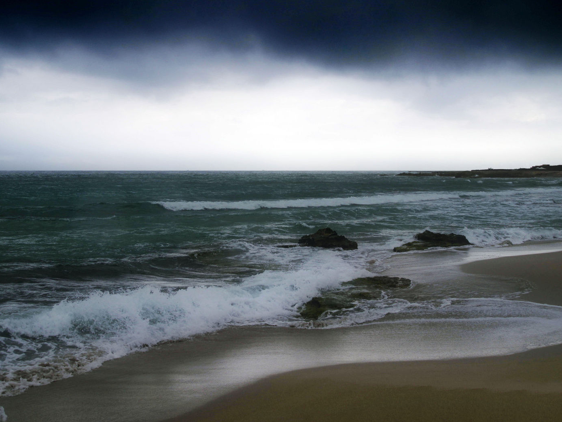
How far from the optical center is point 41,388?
3.46 m

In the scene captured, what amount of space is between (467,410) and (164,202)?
25327 mm

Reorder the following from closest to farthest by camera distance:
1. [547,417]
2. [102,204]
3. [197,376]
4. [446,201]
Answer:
[547,417]
[197,376]
[102,204]
[446,201]

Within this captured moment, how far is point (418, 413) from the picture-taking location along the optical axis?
113 inches

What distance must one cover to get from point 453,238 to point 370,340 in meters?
8.42

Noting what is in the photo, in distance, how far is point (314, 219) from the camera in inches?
749

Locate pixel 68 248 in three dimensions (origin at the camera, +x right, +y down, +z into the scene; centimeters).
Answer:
(-634, 113, 1124)

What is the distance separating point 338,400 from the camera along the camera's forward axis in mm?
3101

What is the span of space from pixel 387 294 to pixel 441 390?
3459 mm

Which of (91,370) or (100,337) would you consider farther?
(100,337)

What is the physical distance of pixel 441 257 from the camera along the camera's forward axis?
10019 millimetres

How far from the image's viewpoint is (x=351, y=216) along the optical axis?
67.3ft

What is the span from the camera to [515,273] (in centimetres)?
795

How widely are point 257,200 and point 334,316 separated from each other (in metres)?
24.3

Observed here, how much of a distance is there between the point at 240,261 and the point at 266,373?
613 cm

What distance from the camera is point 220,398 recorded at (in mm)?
3230

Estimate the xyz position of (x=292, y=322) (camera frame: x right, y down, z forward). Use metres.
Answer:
(0.15, 1.53, 5.33)

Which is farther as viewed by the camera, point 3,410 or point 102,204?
point 102,204

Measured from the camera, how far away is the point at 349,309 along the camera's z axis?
5.83m

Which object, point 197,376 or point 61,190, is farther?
point 61,190

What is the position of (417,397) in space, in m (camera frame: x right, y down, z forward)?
(1.06, 1.45, 3.08)

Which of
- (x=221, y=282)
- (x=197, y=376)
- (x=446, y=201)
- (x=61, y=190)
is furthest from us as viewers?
(x=61, y=190)

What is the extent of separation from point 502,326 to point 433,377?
80.8 inches
